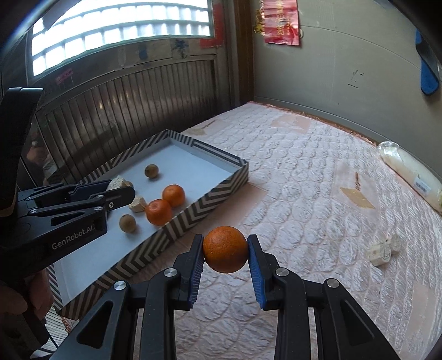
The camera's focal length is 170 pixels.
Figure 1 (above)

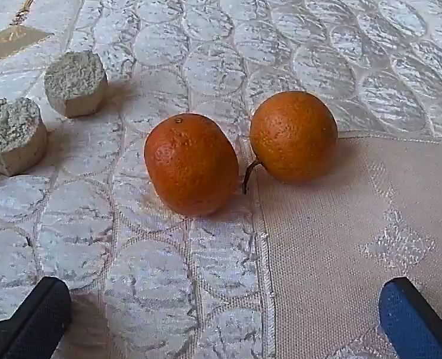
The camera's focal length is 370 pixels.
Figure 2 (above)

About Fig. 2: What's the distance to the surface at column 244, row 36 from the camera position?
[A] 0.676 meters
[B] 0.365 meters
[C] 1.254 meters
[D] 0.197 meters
D
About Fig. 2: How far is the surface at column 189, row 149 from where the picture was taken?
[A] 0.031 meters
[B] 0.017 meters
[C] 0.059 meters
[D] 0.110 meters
D
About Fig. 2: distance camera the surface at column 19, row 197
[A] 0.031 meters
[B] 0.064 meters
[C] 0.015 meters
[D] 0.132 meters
D
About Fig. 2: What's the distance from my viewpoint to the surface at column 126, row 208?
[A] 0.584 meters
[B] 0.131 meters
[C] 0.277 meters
B
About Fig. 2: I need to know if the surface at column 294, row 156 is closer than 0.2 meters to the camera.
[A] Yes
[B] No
A
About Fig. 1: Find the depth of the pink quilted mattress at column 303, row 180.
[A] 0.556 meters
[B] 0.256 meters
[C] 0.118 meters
B
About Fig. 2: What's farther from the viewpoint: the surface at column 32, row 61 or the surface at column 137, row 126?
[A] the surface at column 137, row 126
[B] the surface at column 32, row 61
B
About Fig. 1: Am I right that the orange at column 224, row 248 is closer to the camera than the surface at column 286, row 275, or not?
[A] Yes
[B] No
B
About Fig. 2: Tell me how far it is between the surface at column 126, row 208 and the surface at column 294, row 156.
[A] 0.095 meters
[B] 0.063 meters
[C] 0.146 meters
B
